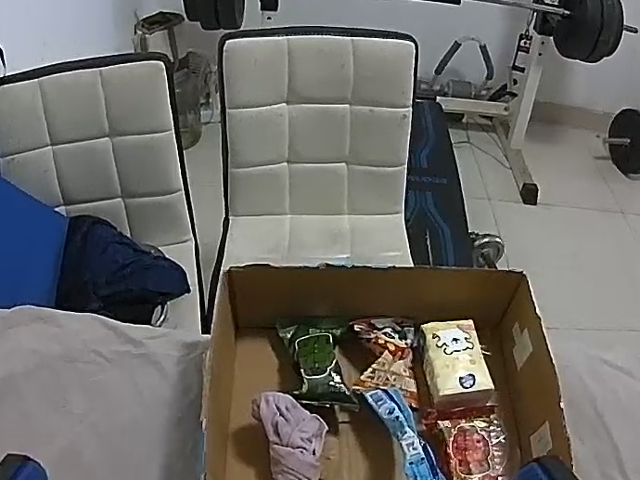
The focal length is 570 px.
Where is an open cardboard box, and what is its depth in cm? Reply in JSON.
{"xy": [536, 367], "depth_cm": 54.9}
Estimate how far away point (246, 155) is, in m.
1.20
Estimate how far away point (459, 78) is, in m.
2.17
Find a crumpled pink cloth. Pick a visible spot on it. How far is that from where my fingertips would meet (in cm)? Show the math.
Where the fingertips would meet: at (282, 429), depth ≈ 13.1 cm
Crumpled pink cloth: at (292, 443), depth ≈ 55.9 cm
Ahead = object depth − fingertip depth = 55.9 − 13.1 = 42.8 cm
Right of the fingertips ≈ 0.9 cm
Down from the fingertips ≈ 12.9 cm
Total distance = √(ahead² + right² + down²) = √(42.8² + 0.9² + 12.9²) = 44.7 cm
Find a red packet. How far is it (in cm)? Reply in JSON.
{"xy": [473, 446], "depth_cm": 56.0}
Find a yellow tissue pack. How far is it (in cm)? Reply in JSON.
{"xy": [454, 364], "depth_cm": 59.0}
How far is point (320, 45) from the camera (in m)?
1.04
